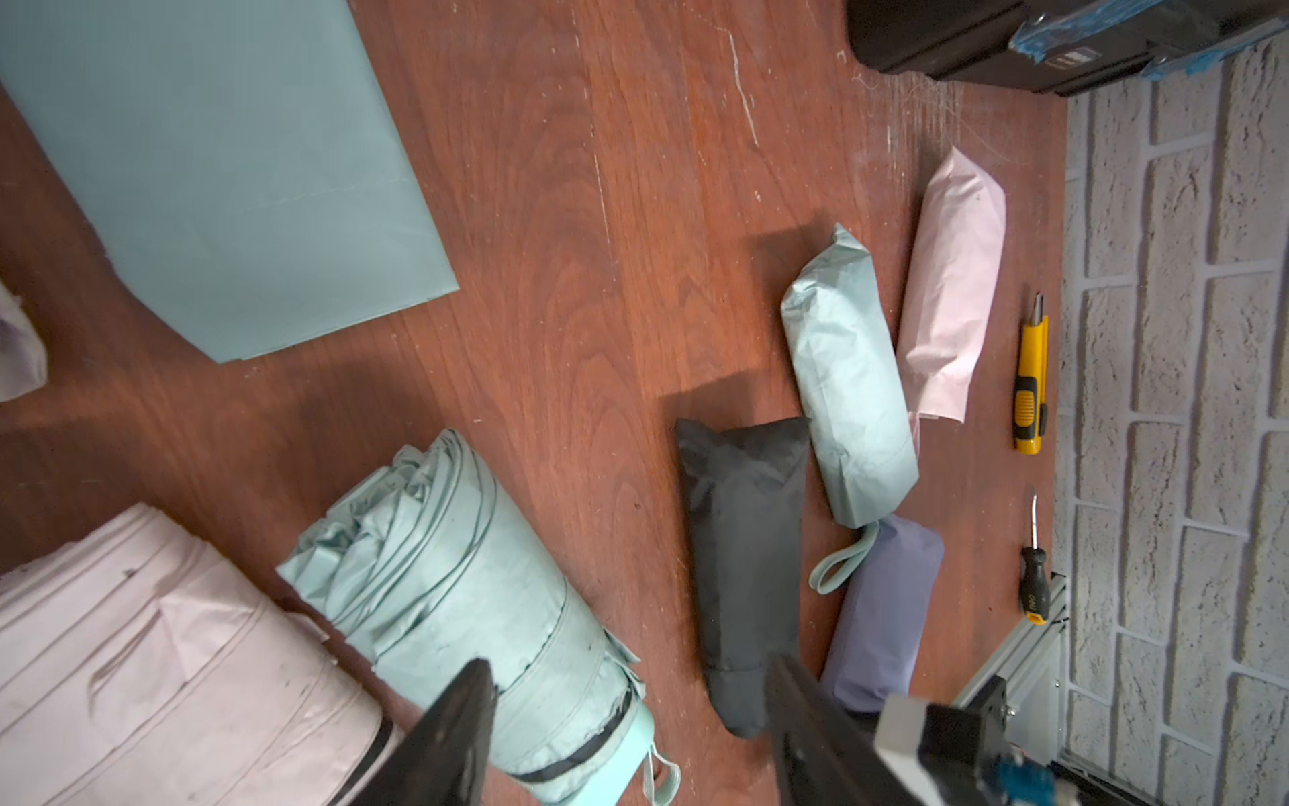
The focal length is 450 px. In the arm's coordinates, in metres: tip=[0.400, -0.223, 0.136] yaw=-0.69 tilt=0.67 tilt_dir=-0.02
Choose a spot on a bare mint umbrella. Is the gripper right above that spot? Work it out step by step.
Bare mint umbrella: pixel (474, 592)
Spot straight below the gripper: (521, 553)
Error right in the picture ≈ -0.018 m
Error up in the picture ≈ -0.007 m
Picture right, in the arm's axes = (cos(yaw), sin(yaw)) = (cos(-0.69), sin(-0.69)) = (0.771, -0.637)
Picture up, in the arm's axes = (-sin(yaw), cos(yaw)) = (0.637, 0.771)
Move = error right * picture right + error up * picture up = -0.018 * (0.771, -0.637) + (-0.007) * (0.637, 0.771) = (-0.018, 0.006) m
Goal = tip + move = (0.400, -0.223) + (-0.018, 0.006) = (0.382, -0.217) m
Distance to move = sqrt((-0.018)^2 + 0.006^2) = 0.019 m
Lined up (within 0.02 m)? 0.019 < 0.02, so yes
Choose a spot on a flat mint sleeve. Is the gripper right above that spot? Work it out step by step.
Flat mint sleeve: pixel (223, 166)
Spot straight below the gripper: (521, 553)
Error right in the picture ≈ -0.079 m
Error up in the picture ≈ 0.116 m
Picture right, in the arm's axes = (cos(yaw), sin(yaw)) = (cos(-0.69), sin(-0.69)) = (0.771, -0.637)
Picture up, in the arm's axes = (-sin(yaw), cos(yaw)) = (0.637, 0.771)
Move = error right * picture right + error up * picture up = -0.079 * (0.771, -0.637) + 0.116 * (0.637, 0.771) = (0.013, 0.140) m
Goal = tip + move = (0.400, -0.223) + (0.013, 0.140) = (0.413, -0.083) m
Distance to move = sqrt(0.013^2 + 0.140^2) = 0.141 m
Lined up (within 0.02 m)? 0.141 >= 0.02, so no
